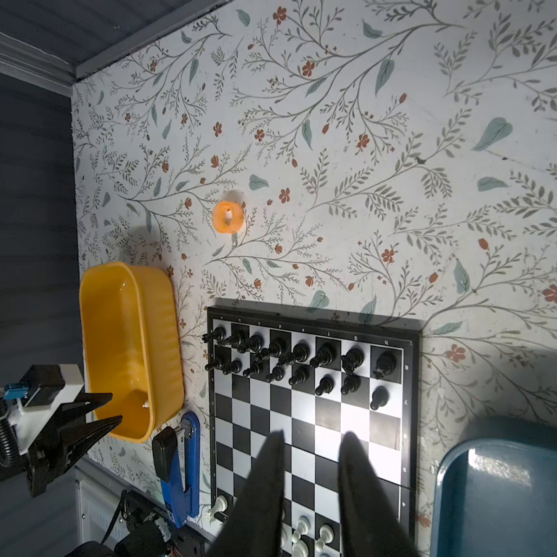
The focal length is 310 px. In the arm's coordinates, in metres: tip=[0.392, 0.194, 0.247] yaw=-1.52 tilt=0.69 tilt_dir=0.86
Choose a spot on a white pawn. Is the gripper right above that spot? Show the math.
White pawn: at (326, 534)
Where the gripper would land: (435, 324)
Gap right in the picture ≈ -0.110 m
Gap up in the picture ≈ -0.225 m
Picture right, in the arm's axes = (cos(yaw), sin(yaw)) = (cos(-1.52), sin(-1.52)) = (0.051, -0.999)
Picture up, in the arm's axes = (-sin(yaw), cos(yaw)) = (0.999, 0.051)
Move = gap right × picture right + gap up × picture up = -0.110 × (0.051, -0.999) + (-0.225) × (0.999, 0.051) = (-0.230, 0.098) m
New position = tip + move = (0.392, 0.194) + (-0.230, 0.098) = (0.162, 0.292) m
Distance to move = √((-0.230)² + 0.098²) = 0.250 m
Lined up (within 0.02 m)? 0.250 ≥ 0.02, so no
